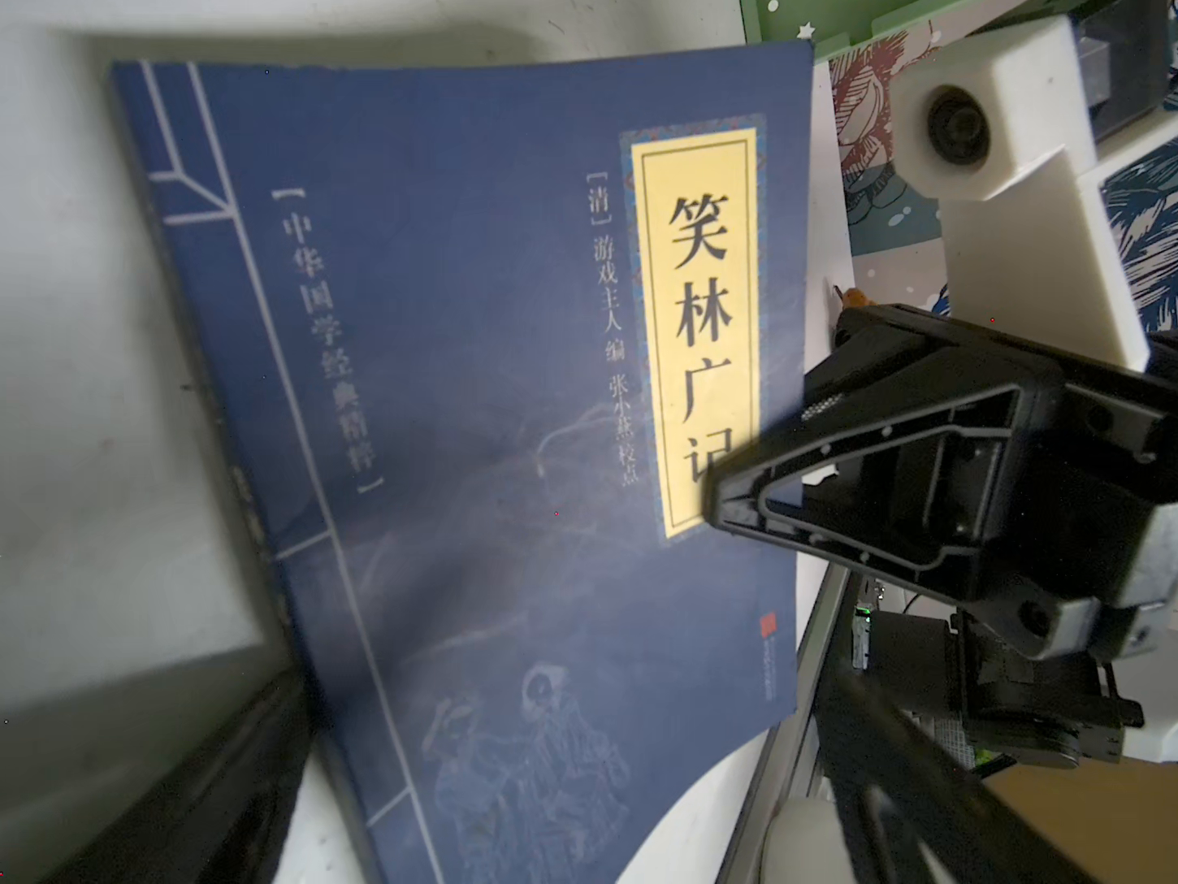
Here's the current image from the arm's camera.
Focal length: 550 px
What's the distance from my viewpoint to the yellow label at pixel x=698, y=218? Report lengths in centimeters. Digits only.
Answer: 12.7
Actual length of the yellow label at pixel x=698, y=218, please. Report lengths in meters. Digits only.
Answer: 0.075
